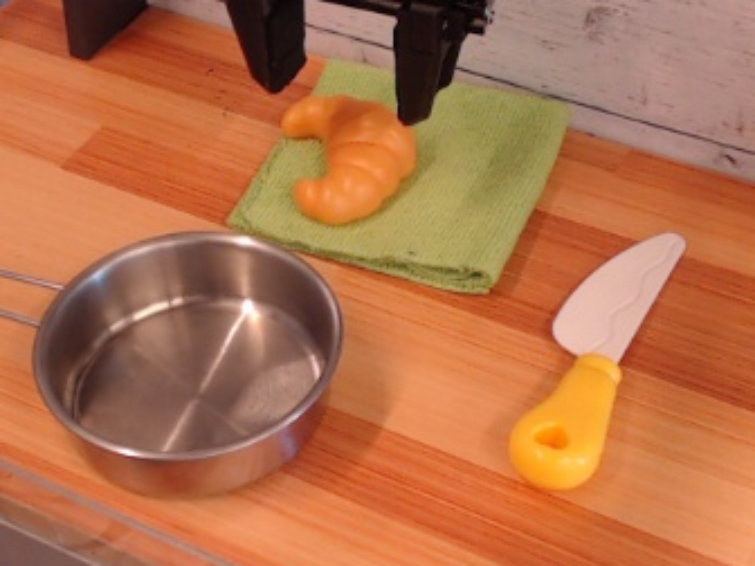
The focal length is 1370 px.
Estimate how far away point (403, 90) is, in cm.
45.8
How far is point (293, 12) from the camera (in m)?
0.485
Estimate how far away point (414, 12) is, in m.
0.432
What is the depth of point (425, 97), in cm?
45.6
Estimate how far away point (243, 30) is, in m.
0.474
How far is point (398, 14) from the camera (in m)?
0.436
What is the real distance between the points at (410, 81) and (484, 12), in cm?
3.4
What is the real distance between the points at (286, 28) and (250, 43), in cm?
1.6
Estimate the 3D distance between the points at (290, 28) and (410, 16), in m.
0.067
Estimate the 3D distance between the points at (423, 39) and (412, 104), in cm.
2.9
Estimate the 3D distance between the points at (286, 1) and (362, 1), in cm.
4.0
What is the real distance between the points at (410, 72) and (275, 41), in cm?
5.7
